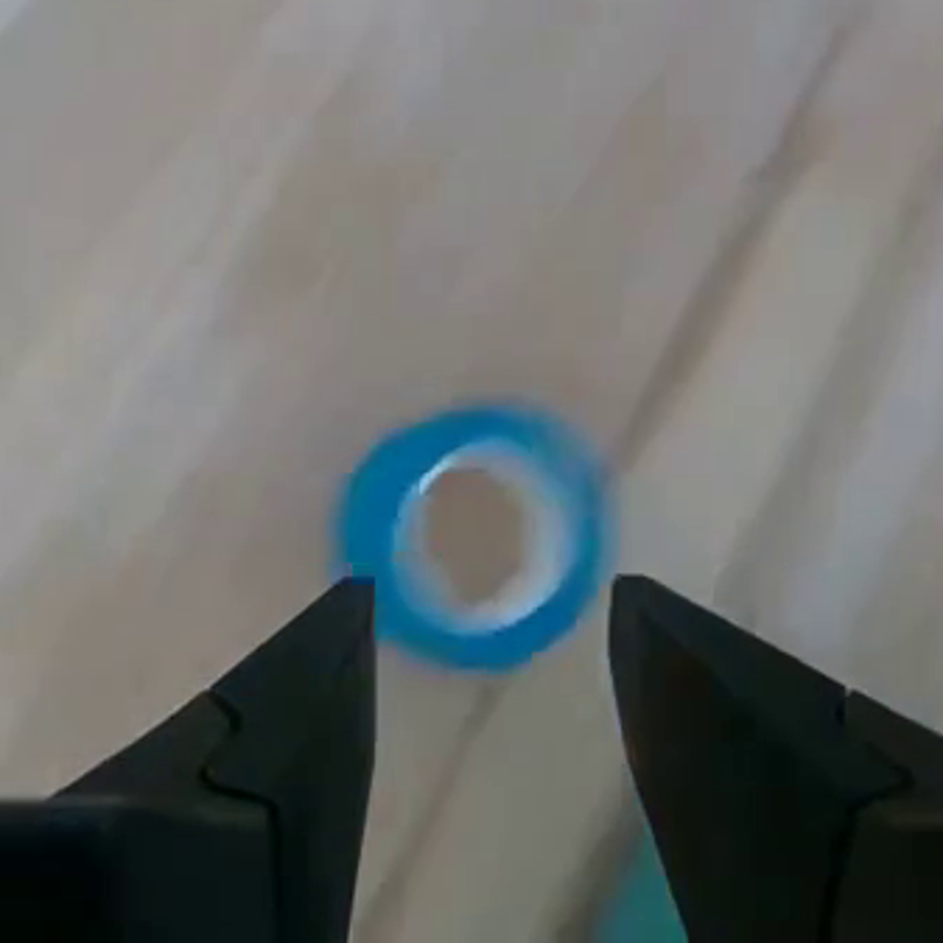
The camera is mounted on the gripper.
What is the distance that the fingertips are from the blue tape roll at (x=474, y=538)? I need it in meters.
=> 0.116 meters.
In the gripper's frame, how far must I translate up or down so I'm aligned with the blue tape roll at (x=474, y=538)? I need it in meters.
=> 0.043 meters down.
